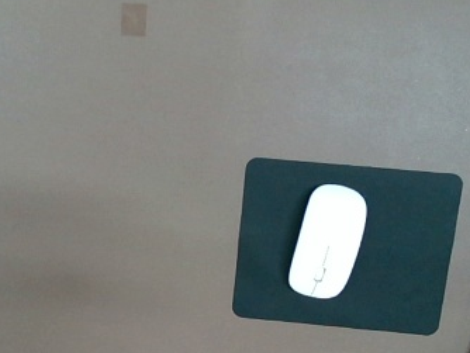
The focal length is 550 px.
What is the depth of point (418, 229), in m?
0.530
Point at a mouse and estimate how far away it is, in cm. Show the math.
Location: (334, 224)
Edge pixels: (314, 296), (343, 186)
Size in pixels = √((343 − 314)² + (296 − 186)²) = 114 px
Actual size ≈ 10.9 cm
Distance from the camera = focal length × actual size ÷ size in pixels = 550 × 10.9 ÷ 114 = 52.6 cm
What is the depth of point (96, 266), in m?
0.562
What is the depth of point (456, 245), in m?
0.529
